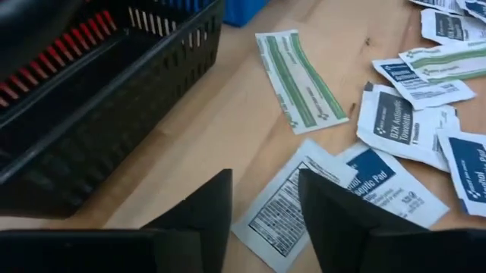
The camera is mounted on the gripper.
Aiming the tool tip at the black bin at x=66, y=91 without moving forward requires 128 millimeters to the left and 30 millimeters up.
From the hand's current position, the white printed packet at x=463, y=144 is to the right.
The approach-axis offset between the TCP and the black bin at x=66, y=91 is 65 millimeters.
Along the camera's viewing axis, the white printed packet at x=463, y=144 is 134 millimeters out.
